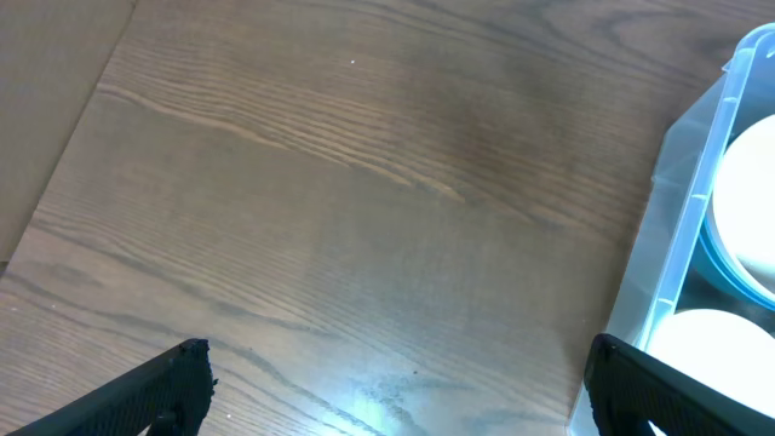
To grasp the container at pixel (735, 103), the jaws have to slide right.
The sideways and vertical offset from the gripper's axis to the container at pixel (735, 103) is 0.248 m to the right and 0.023 m up.
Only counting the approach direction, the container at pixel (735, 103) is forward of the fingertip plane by 0.216 m.
